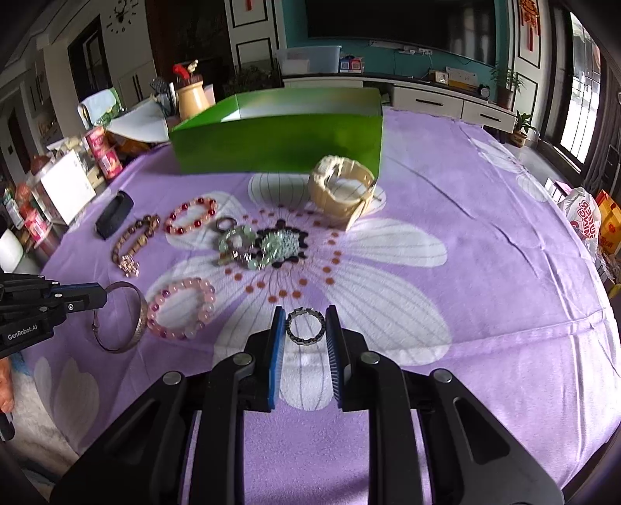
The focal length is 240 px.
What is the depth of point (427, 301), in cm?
14.6
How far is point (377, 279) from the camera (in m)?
0.163
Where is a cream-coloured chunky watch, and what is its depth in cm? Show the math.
Location: (339, 167)
Edge pixels: (314, 167), (368, 207)
Apparent span = √((368 − 314)² + (207 − 167)²) = 67 px
True span ≈ 5.8 cm
Depth = focal length × true span ÷ apparent span = 240 × 5.8 ÷ 67 = 20.8 cm
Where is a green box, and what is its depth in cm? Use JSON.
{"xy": [283, 128], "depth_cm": 22.9}
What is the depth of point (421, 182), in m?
0.245
